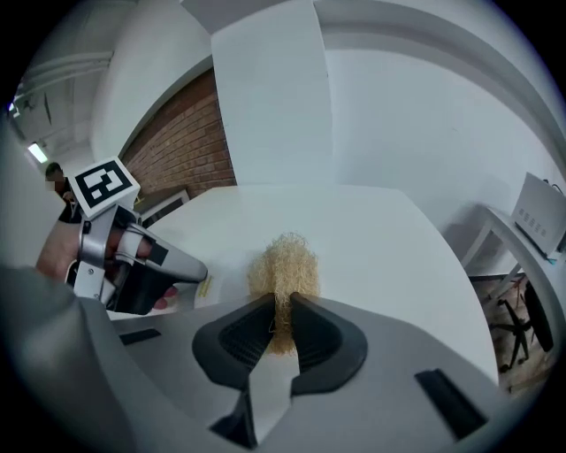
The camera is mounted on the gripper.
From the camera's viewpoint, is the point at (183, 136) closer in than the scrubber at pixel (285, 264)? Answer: No
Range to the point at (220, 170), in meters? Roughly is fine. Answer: Approximately 0.77 meters.
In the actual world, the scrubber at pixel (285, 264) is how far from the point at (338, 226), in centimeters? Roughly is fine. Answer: I get 17 centimeters.
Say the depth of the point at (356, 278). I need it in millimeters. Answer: It's 153 millimeters away.
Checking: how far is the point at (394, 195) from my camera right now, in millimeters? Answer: Estimated at 323 millimeters.
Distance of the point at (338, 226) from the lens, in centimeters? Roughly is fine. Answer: 24 centimeters, roughly.
